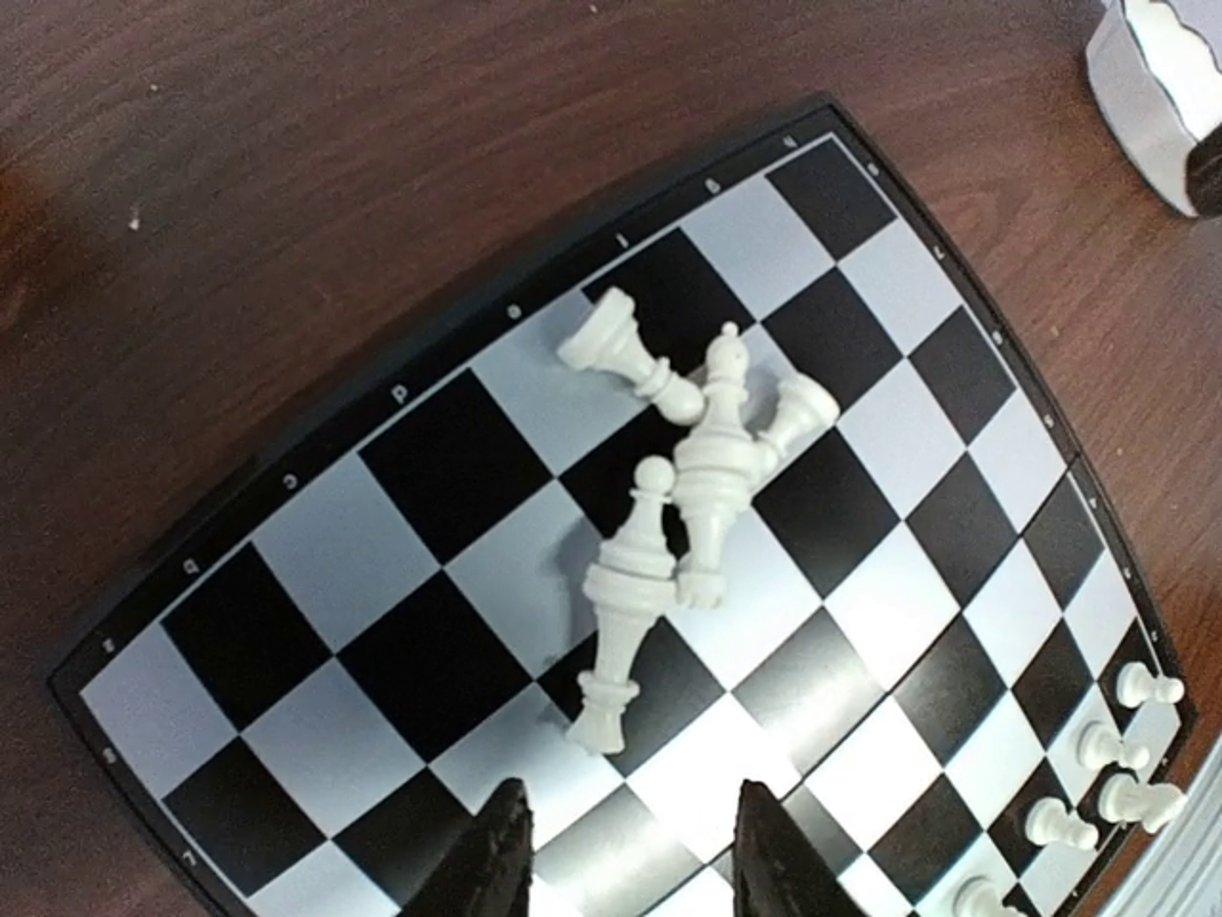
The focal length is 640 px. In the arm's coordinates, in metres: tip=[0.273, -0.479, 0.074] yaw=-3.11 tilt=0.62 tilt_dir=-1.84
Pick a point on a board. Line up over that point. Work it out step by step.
Board: at (354, 648)
Where the gripper would land: (599, 751)
Offset right in the picture: about -0.053 m
Offset up in the picture: about 0.021 m
Picture right, in the arm's axes = (cos(yaw), sin(yaw)) = (cos(-3.11), sin(-3.11)) = (-1.000, -0.032)
Picture up, in the arm's axes = (-sin(yaw), cos(yaw)) = (0.032, -1.000)
Move = offset right * picture right + offset up * picture up = -0.053 * (-1.000, -0.032) + 0.021 * (0.032, -1.000) = (0.054, -0.019) m
Target = tip + move = (0.273, -0.479) + (0.054, -0.019) = (0.327, -0.498) m
Length of the move = sqrt(0.054^2 + (-0.019)^2) = 0.057 m
Lined up already (within 0.02 m)? 0.057 >= 0.02, so no
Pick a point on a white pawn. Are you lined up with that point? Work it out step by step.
White pawn: at (604, 344)
Where the gripper would land: (599, 751)
Offset right in the picture: about -0.001 m
Offset up in the picture: about 0.084 m
Picture right, in the arm's axes = (cos(yaw), sin(yaw)) = (cos(-3.11), sin(-3.11)) = (-1.000, -0.032)
Picture up, in the arm's axes = (-sin(yaw), cos(yaw)) = (0.032, -1.000)
Move = offset right * picture right + offset up * picture up = -0.001 * (-1.000, -0.032) + 0.084 * (0.032, -1.000) = (0.004, -0.084) m
Target = tip + move = (0.273, -0.479) + (0.004, -0.084) = (0.277, -0.563) m
Length of the move = sqrt(0.004^2 + (-0.084)^2) = 0.084 m
Lined up (within 0.02 m)? 0.084 >= 0.02, so no
